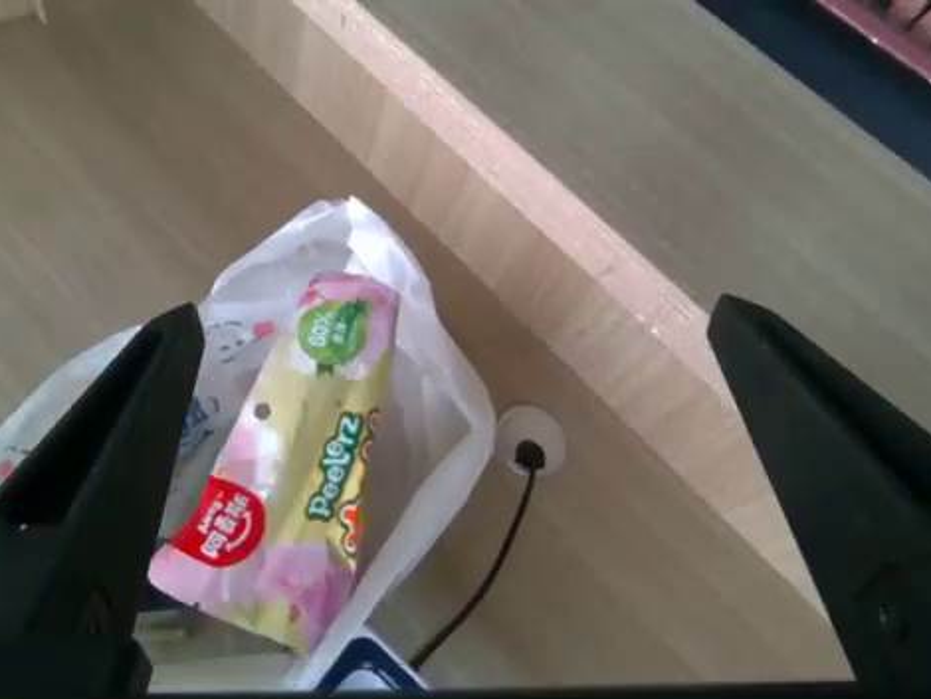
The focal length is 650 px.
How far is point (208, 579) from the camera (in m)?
0.27
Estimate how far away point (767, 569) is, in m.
0.48
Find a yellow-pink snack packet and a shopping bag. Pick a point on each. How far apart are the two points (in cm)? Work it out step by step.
Yellow-pink snack packet: at (296, 476), depth ≈ 28.9 cm
Shopping bag: at (266, 298), depth ≈ 40.5 cm
Gap across the image ≈ 9.7 cm
Depth gap = 40.5 - 28.9 = 11.6 cm
Straight-line distance = sqrt(gap across the image^2 + depth gap^2) = sqrt(9.7^2 + 11.6^2) = 15.1 cm
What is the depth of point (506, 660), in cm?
41.3
